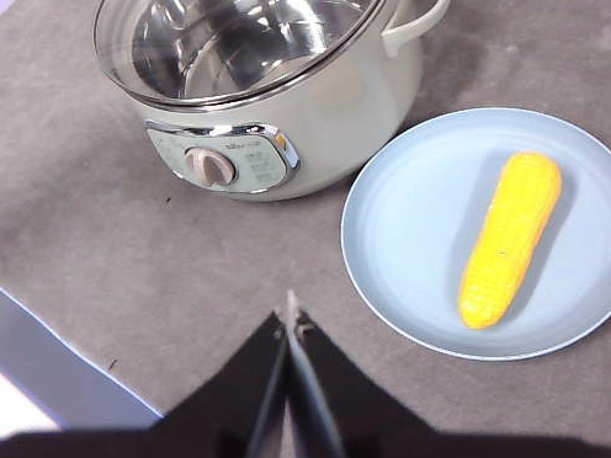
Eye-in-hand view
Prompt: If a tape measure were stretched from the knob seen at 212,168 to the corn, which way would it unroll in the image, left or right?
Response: right

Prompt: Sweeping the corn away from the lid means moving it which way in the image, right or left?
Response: right

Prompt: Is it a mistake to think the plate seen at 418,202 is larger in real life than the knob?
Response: no

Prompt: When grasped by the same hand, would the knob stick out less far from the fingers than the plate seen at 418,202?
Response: yes

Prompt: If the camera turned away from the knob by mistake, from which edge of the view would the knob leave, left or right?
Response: left

